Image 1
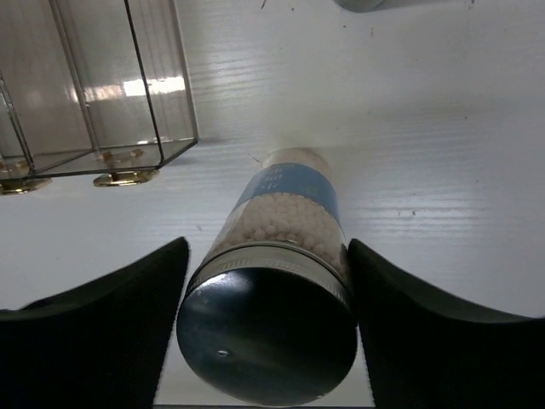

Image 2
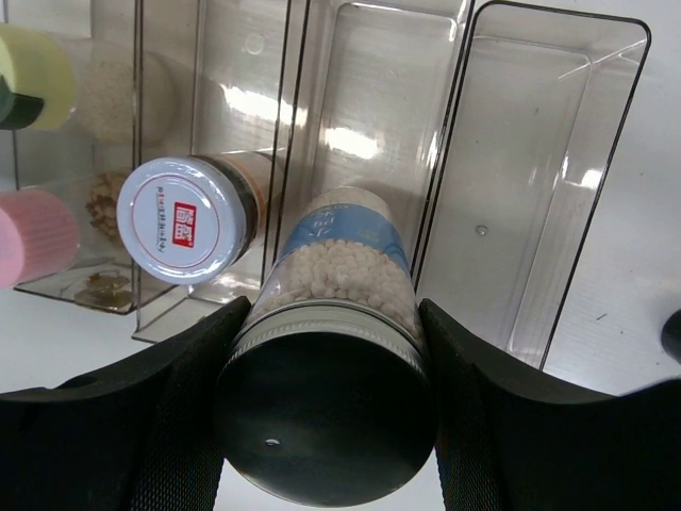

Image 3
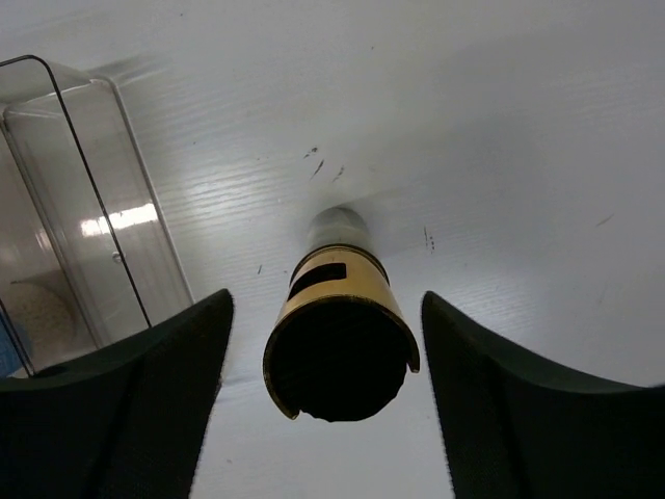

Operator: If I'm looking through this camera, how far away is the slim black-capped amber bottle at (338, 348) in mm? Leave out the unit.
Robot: 112
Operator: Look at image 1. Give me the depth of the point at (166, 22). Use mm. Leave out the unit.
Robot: 208
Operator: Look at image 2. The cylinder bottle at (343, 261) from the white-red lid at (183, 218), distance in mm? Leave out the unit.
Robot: 103
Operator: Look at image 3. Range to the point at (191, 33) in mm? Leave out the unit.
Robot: 248
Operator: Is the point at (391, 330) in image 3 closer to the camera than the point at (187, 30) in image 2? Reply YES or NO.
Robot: YES.
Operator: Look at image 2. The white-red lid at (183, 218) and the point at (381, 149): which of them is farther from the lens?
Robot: point at (381, 149)
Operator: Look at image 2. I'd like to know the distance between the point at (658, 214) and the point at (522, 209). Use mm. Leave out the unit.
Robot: 81
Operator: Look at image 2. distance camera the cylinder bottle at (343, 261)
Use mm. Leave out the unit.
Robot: 128
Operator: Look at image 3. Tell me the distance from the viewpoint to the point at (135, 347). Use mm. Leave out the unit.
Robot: 91
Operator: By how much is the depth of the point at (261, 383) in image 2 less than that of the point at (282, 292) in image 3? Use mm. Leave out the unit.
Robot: 193
